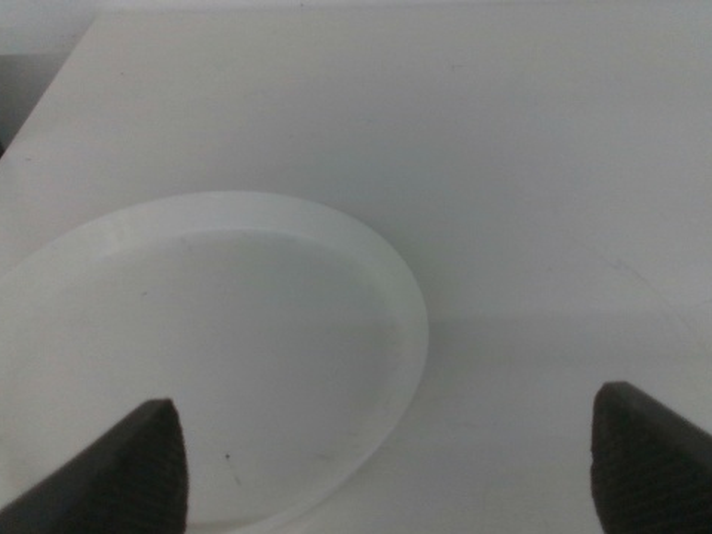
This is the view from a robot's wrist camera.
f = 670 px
Question: What's the depth to the spot at pixel (680, 508)?
A. 8.7 cm
B. 12.7 cm
Answer: A

Question: Is it more than 80 cm from the camera to the spot at pixel (113, 227)?
A. No
B. Yes
Answer: A

Question: How much distance lies between the spot at pixel (287, 417) and the spot at pixel (246, 150), point to point?
A. 10.6 cm
B. 21.0 cm
C. 14.9 cm
Answer: B

Question: Which is closer to the camera if you compare the spot at pixel (149, 169) and the spot at pixel (475, 389)?
A. the spot at pixel (149, 169)
B. the spot at pixel (475, 389)
Answer: B

Question: For my depth test, please say which of the spot at pixel (246, 150) and the spot at pixel (287, 417) is the farther object.
A. the spot at pixel (246, 150)
B. the spot at pixel (287, 417)
Answer: A

Question: What's the depth of the spot at pixel (244, 266) in this frame?
A. 32.9 cm
B. 23.1 cm
Answer: A

Question: Distance from the spot at pixel (113, 227) to the spot at pixel (475, 389)?
A. 19.4 cm
B. 10.1 cm
C. 5.3 cm
Answer: A

Question: how far is it the spot at pixel (244, 266) to the spot at pixel (680, 508)
A. 40.5 cm
B. 26.2 cm
Answer: B

